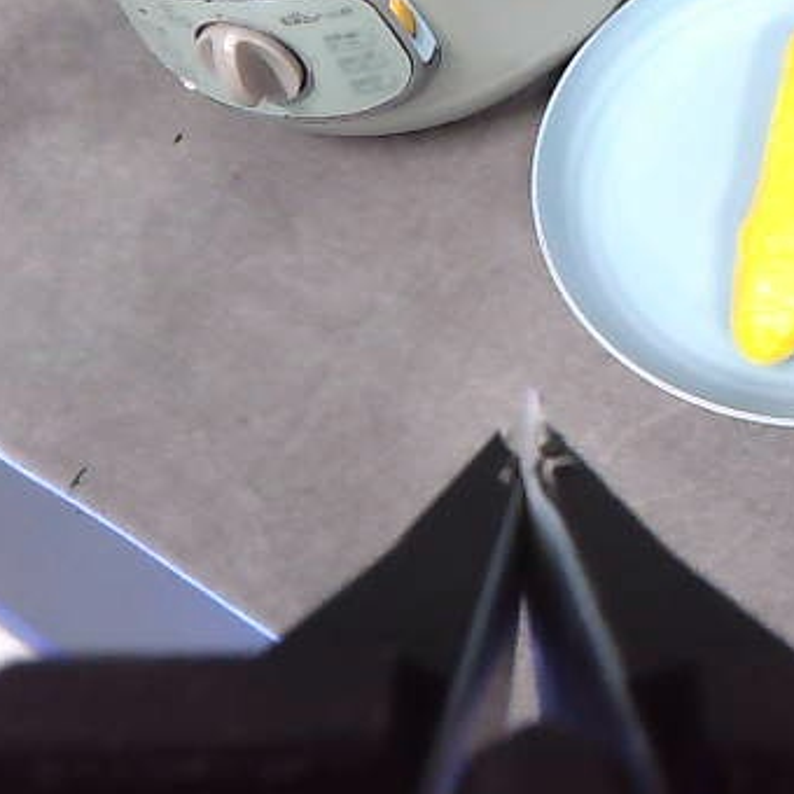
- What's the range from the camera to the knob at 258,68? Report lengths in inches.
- 14.0 in
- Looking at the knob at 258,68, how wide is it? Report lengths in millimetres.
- 35 mm
